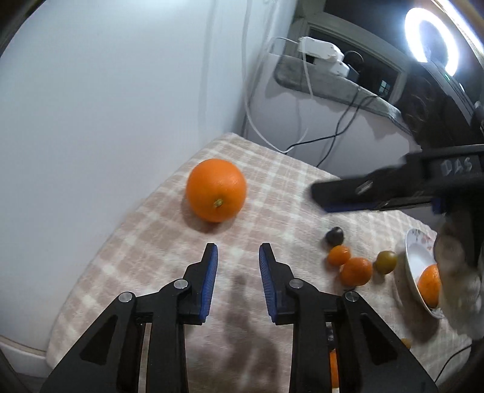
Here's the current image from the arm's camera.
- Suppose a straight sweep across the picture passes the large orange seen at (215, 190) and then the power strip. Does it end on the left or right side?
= right
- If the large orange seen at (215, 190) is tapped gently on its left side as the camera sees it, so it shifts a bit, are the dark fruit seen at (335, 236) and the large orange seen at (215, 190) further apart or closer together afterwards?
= closer together
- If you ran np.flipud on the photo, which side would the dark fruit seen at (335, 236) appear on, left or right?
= right
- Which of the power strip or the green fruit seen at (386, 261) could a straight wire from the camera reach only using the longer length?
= the power strip
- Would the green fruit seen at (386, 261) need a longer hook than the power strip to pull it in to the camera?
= no
